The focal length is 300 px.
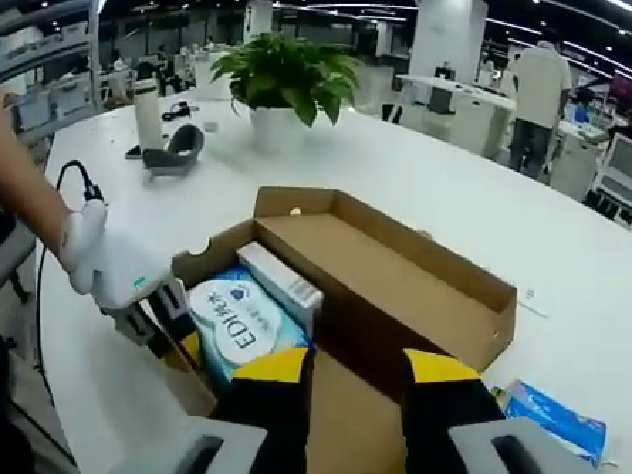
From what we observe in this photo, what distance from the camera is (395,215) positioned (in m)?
0.545

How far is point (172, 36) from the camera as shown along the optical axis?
4.783 metres

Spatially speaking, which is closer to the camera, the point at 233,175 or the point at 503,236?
the point at 503,236

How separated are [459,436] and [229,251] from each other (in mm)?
317

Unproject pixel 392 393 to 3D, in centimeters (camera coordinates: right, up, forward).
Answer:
(7.4, -16.2, 26.9)

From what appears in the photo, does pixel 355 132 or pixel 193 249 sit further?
pixel 355 132

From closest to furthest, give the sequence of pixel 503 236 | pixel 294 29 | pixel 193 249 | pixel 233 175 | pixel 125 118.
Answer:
pixel 193 249 → pixel 503 236 → pixel 233 175 → pixel 125 118 → pixel 294 29

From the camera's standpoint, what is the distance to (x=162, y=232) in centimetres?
46.7

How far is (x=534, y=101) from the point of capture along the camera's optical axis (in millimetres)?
1810

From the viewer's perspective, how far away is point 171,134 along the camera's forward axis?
0.858 meters

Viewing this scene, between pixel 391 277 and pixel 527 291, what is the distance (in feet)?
0.856

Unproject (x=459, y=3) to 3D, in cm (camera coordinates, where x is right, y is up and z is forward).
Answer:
(236.8, 402.3, 353.6)

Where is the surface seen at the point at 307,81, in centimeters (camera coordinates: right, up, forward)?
(-2.6, 35.1, 61.5)

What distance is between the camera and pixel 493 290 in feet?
1.042

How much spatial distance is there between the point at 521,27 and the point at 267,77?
605.3 centimetres

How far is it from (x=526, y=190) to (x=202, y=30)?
6848 mm

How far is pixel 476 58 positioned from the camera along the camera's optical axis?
4151 millimetres

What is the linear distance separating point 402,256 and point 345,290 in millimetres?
150

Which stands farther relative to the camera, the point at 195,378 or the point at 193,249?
the point at 193,249

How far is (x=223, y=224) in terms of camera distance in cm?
49.3

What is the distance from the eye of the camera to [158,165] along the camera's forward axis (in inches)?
22.29

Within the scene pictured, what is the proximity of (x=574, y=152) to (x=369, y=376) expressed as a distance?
3.001 metres

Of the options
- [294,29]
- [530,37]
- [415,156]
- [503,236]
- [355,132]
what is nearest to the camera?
[503,236]
